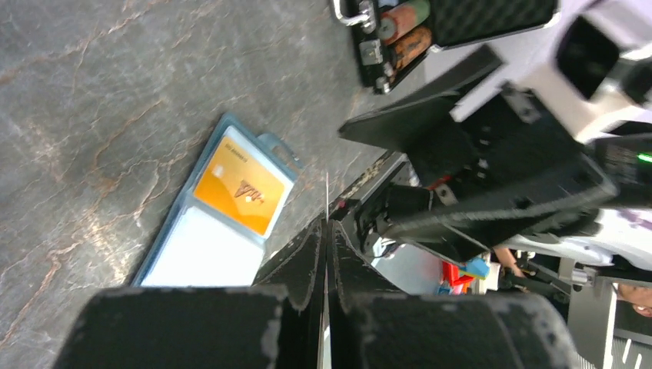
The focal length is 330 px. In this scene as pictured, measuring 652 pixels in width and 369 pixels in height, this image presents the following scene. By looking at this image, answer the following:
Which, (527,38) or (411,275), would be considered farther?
(411,275)

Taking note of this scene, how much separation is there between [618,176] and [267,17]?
30.8 centimetres

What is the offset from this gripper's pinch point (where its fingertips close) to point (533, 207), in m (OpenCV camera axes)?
(0.115, -0.007, 0.035)

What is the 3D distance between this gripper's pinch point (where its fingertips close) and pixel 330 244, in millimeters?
39

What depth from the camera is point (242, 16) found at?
27.8 centimetres

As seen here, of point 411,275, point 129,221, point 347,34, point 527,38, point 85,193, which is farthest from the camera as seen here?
point 411,275

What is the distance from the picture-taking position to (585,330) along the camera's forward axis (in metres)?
0.91

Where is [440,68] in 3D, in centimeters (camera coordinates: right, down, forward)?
(22.6, -24.2, 68.4)

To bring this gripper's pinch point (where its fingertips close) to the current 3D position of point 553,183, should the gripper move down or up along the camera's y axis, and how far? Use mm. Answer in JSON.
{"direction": "up", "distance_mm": 20}

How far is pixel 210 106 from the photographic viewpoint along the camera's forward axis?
261mm

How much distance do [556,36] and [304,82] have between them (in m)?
0.50

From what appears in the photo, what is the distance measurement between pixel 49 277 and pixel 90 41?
5.32 inches

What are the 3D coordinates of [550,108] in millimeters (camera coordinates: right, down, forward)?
(141, -50, 213)

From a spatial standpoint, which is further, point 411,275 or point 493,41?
point 411,275

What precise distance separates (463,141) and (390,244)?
1.212 ft

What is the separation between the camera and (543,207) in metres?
0.18

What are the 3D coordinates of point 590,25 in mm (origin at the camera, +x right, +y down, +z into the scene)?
(148, -91, 188)

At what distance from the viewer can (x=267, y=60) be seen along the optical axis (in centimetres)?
30.7

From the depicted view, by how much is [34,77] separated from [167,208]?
0.346 ft

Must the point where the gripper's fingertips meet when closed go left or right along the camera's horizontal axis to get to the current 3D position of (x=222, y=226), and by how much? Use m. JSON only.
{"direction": "left", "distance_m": 0.085}

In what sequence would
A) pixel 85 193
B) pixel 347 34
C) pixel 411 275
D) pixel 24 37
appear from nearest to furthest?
pixel 24 37
pixel 85 193
pixel 347 34
pixel 411 275

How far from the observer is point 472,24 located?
56.8 centimetres

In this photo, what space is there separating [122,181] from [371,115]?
6.57 inches

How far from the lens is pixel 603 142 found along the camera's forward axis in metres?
0.24

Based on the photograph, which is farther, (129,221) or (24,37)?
(129,221)

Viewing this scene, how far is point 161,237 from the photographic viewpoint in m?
0.23

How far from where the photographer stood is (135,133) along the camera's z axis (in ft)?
0.70
